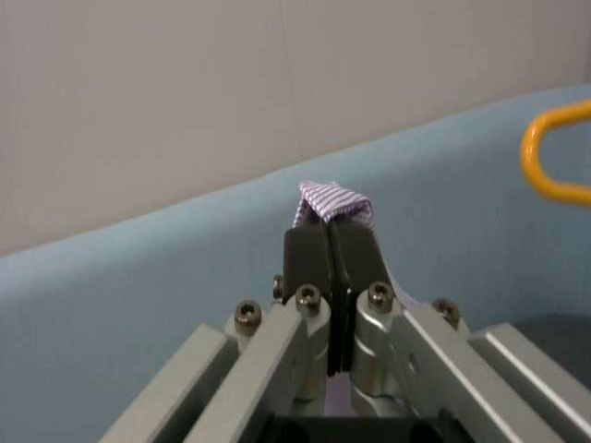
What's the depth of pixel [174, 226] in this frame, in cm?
The estimated depth of pixel [174, 226] from the camera is 56.1 centimetres.
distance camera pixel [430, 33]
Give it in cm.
The estimated depth of pixel [430, 33] from the camera is 63.4 centimetres.
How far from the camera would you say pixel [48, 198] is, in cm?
Pixel [48, 198] has a depth from the camera of 59.8 centimetres.
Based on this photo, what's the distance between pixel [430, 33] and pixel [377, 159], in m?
The actual distance between pixel [430, 33] and pixel [377, 159] is close to 0.247 metres.
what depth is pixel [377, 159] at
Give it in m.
Pixel [377, 159] lies at roughly 0.590 metres from the camera.
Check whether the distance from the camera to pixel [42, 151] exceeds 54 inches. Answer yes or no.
no
